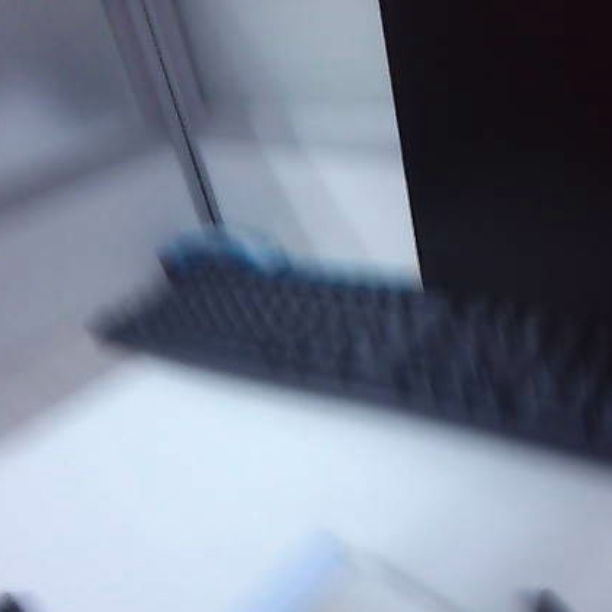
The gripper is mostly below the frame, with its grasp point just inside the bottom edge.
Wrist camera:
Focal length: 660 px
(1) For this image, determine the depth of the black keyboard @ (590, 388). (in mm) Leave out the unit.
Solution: 339
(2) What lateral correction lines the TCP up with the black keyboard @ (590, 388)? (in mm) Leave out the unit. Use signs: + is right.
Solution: 133
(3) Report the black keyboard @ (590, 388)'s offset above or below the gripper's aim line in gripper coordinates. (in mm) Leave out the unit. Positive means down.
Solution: 114
